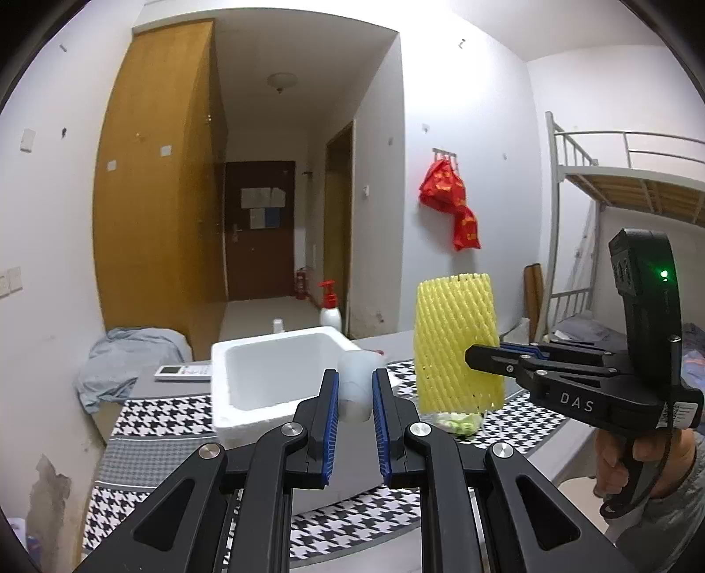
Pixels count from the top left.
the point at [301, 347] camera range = 14.5in
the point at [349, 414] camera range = 4.6in
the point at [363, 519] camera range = 9.6in
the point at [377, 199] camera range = 70.5in
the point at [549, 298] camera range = 50.8in
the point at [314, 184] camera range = 127.5in
